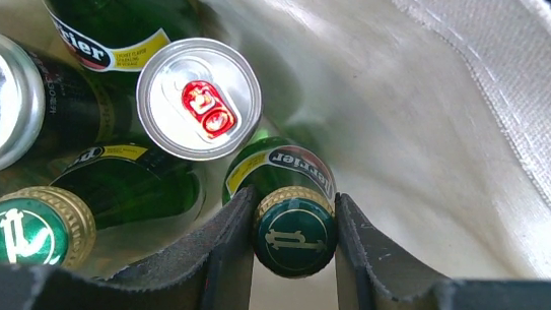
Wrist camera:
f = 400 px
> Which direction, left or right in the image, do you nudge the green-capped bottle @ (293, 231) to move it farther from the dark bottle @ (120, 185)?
right
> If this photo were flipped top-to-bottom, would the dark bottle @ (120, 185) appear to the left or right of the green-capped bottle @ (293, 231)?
left
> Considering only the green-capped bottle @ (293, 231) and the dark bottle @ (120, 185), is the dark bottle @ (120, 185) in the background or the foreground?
the background
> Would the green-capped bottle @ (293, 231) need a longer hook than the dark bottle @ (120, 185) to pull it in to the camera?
no
